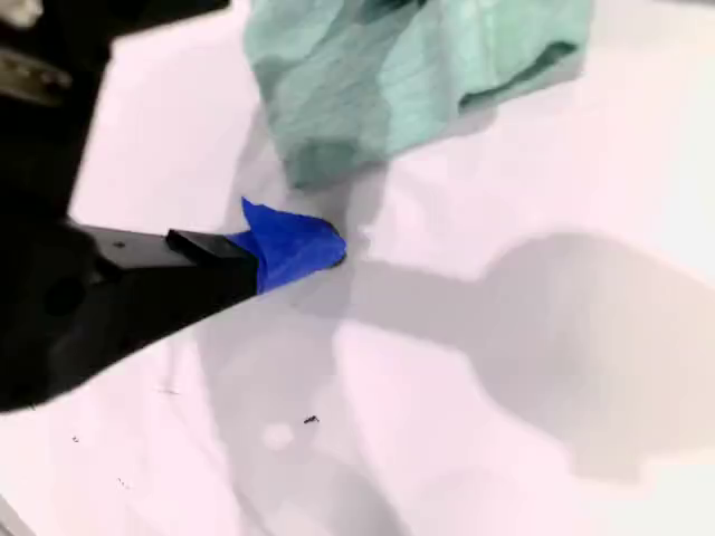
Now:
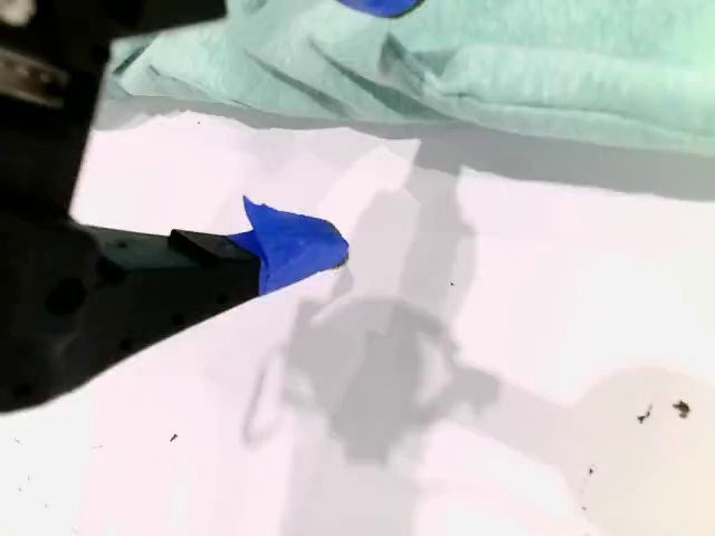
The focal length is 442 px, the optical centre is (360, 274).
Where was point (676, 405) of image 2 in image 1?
out of view
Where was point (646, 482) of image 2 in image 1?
out of view
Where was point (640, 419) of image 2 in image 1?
out of view
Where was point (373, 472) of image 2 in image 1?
out of view
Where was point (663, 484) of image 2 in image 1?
out of view
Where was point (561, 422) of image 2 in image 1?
out of view
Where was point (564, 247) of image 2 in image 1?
out of view
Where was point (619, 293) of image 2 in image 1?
out of view
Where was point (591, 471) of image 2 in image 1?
out of view
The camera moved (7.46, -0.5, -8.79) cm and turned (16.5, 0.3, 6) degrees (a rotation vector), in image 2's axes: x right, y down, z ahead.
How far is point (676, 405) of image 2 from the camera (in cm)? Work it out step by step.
Same point in image 1: out of view, so can't triangulate
Depth ≈ 9.1 cm
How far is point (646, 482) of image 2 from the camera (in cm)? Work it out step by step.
Same point in image 1: out of view, so can't triangulate
Depth ≈ 9.2 cm
